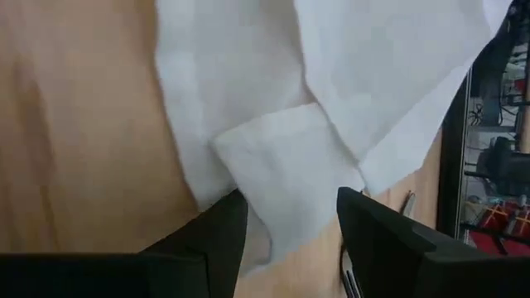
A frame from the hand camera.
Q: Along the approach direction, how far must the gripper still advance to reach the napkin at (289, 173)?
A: 0.026 m from the fingertips.
